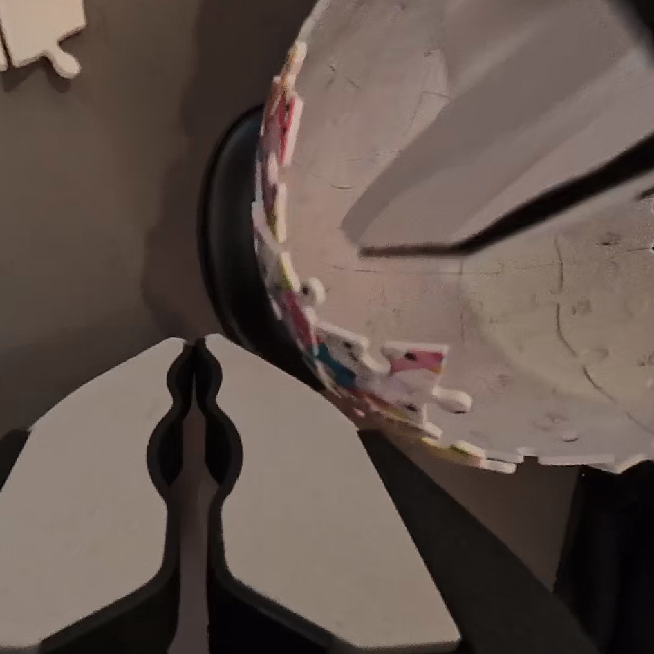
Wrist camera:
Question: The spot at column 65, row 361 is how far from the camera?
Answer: The range from the camera to the spot at column 65, row 361 is 11.7cm.

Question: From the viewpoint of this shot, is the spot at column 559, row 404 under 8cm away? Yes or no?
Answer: no

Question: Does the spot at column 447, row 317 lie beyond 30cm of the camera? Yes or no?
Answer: no

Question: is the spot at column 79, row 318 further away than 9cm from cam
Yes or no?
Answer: yes

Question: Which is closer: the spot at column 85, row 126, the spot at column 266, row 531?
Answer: Comparing how far the spot at column 85, row 126 and the spot at column 266, row 531 are from the camera, the nearer is the spot at column 266, row 531.

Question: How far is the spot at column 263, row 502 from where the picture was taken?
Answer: In camera coordinates, the spot at column 263, row 502 has a depth of 7.9cm.

